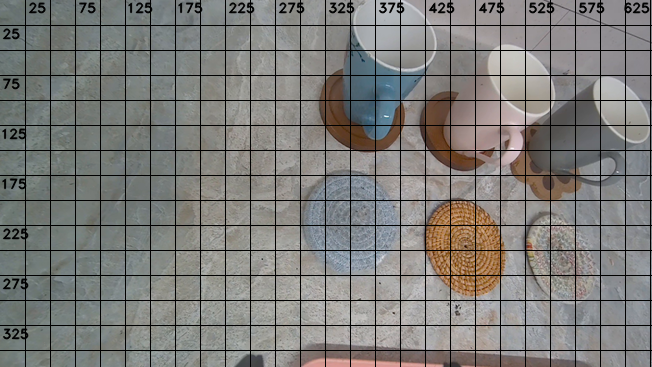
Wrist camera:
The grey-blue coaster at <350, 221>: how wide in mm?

105 mm.

